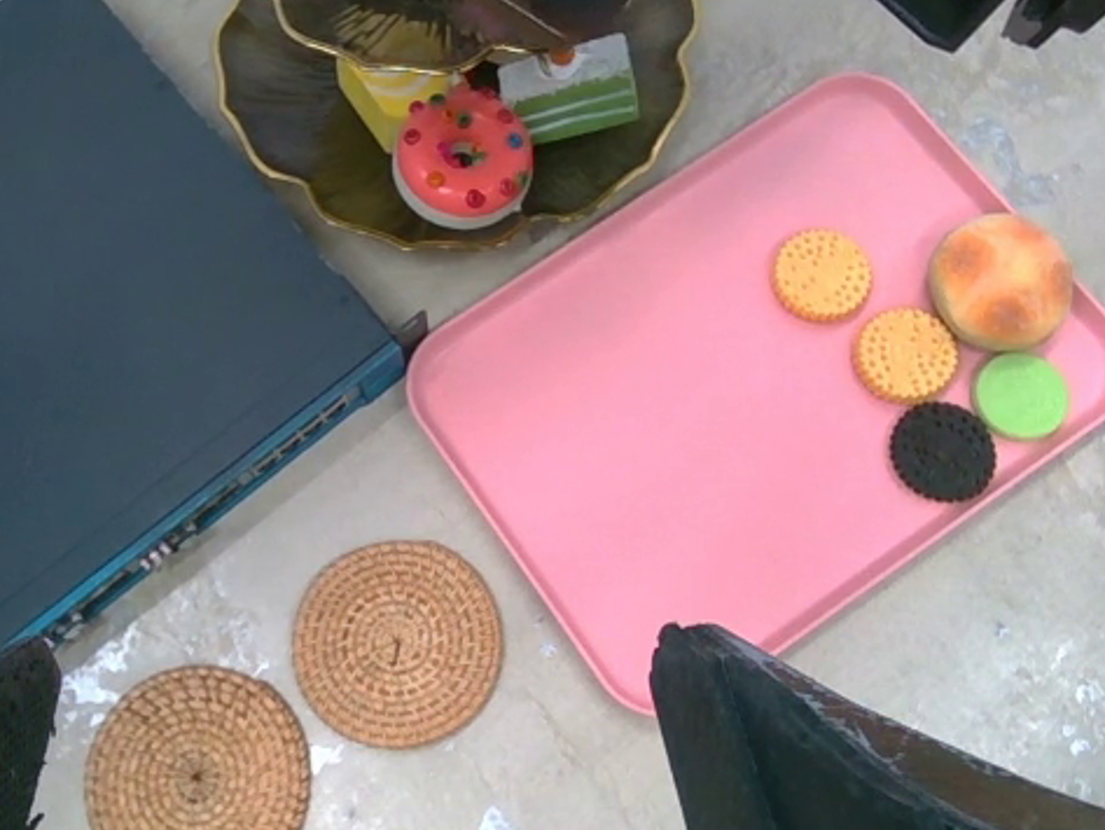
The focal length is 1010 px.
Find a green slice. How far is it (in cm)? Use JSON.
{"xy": [1017, 386], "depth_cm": 48.0}
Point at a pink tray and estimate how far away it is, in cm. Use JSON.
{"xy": [652, 422], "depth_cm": 49.4}
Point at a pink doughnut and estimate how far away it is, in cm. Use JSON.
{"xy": [461, 143], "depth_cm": 48.0}
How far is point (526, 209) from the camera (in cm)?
49.7
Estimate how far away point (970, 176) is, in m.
0.504
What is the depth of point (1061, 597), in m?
0.466
